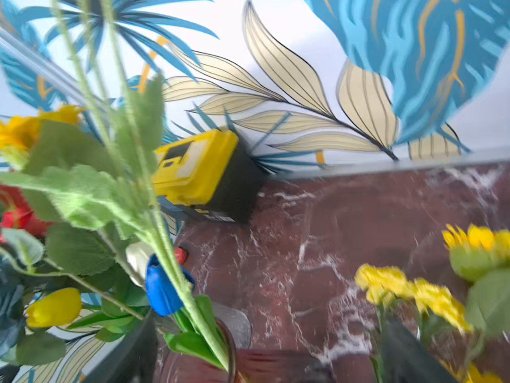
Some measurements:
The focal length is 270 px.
sideways move to the leaf at pixel x=502, y=294 ... 0.222 metres right.
approach-axis distance from the gripper tips to the leaf at pixel x=502, y=294 ... 0.122 metres.
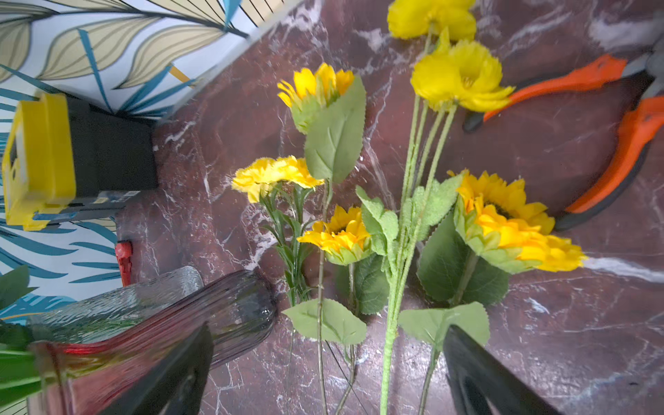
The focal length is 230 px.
sideways move to the tall yellow sunflower at pixel x=503, y=227 ... 0.107 metres right.
approach-axis distance from the gripper tips to the tall yellow sunflower at pixel x=503, y=227 ... 0.060 metres.
